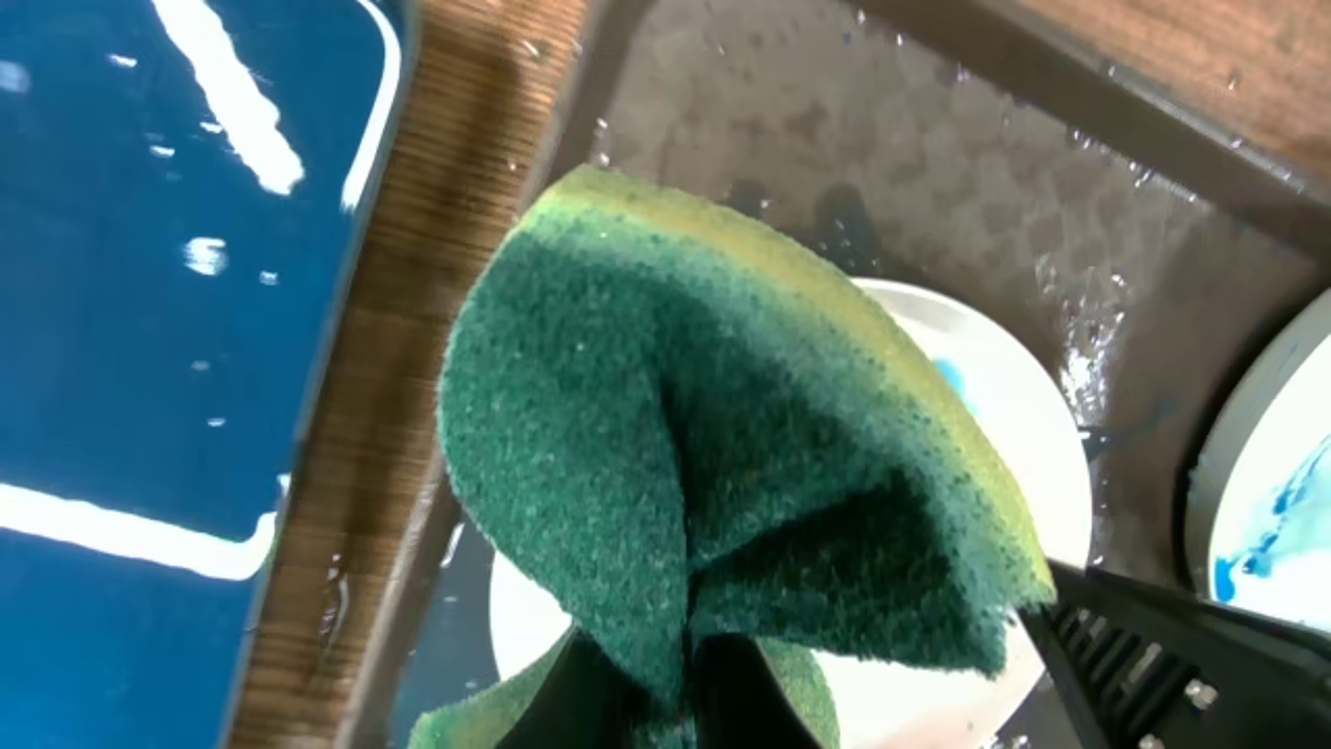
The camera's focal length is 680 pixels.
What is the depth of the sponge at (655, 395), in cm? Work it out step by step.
Real span ≈ 6.6 cm
Opposite edges: (504, 246), (931, 666)
Apparent span = √((931 − 504)² + (666 − 246)²) = 599 px
Distance = focal length × real span / apparent span = 680 × 6.6 / 599 = 7.5 cm
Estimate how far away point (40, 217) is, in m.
0.16
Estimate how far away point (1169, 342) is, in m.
0.22
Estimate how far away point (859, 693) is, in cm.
23.5
